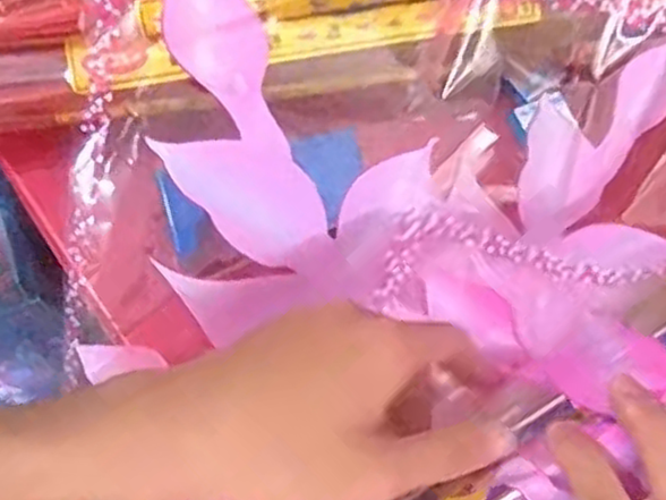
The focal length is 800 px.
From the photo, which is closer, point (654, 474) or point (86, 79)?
point (654, 474)

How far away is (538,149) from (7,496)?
0.987ft

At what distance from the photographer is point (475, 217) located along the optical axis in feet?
1.372

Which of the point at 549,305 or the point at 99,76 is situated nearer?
the point at 99,76

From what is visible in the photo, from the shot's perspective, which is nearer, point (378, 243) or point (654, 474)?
point (654, 474)

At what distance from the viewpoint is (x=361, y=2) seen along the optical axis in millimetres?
391

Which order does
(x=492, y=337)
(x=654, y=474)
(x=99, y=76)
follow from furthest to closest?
(x=492, y=337), (x=99, y=76), (x=654, y=474)

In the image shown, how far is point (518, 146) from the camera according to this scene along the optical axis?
422mm

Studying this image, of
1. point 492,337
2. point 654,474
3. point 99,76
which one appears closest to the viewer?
point 654,474

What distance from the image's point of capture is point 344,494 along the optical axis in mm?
288

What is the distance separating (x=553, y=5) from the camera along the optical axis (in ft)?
1.327

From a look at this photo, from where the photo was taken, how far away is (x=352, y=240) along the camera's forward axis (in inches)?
15.99

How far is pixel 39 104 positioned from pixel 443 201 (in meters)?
0.206

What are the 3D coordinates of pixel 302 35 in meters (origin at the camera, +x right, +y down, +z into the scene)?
(-0.015, -0.103, 0.392)

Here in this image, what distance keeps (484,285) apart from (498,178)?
55mm

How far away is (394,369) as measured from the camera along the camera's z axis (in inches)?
12.19

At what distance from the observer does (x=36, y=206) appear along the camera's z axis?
459 millimetres

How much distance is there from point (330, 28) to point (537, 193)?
13.8 cm

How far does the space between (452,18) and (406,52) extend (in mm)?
27

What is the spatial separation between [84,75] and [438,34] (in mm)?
173

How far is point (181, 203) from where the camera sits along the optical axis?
0.389 meters

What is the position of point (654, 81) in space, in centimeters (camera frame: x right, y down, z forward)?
(16.3, -8.6, 42.7)

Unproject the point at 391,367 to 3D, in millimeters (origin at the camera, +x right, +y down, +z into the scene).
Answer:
(22, 45, 308)
